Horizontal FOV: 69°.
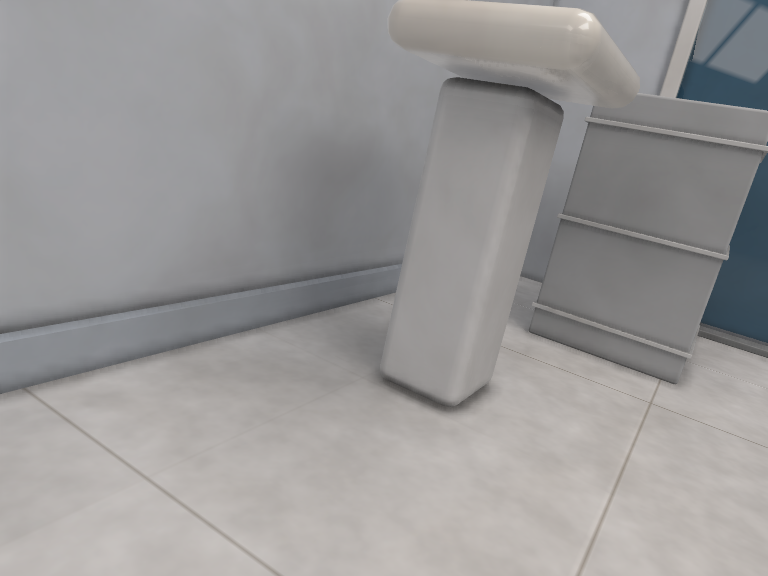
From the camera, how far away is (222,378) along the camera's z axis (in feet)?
4.032

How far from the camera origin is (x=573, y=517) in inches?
39.29

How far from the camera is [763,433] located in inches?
61.31

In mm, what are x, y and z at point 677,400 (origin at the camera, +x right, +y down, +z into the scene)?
(869, 333, 1669)

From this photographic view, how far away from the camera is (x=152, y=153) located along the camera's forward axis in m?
1.163

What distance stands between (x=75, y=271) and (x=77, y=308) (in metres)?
0.079

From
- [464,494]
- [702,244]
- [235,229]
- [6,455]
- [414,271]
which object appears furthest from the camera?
[702,244]

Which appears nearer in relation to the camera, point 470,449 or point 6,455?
point 6,455

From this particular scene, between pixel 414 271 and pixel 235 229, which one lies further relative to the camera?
pixel 235 229

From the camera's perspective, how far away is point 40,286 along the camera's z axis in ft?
3.452

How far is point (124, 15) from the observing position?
3.372ft

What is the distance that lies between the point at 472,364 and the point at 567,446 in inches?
10.73

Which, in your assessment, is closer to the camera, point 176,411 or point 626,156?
point 176,411

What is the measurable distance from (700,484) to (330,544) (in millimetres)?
852

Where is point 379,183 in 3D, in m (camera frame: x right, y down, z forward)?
(-0.015, -0.357, 1.926)

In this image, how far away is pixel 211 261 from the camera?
1391 millimetres

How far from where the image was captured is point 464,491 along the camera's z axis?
3.303 feet

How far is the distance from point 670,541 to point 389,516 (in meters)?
0.507

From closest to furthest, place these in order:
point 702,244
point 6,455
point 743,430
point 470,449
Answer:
1. point 6,455
2. point 470,449
3. point 743,430
4. point 702,244

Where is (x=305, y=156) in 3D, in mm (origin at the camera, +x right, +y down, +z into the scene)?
(-218, -365, 1564)

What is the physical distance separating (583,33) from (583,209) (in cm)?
102.6

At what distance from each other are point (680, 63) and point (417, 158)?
1.316 meters

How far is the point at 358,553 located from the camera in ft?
2.650
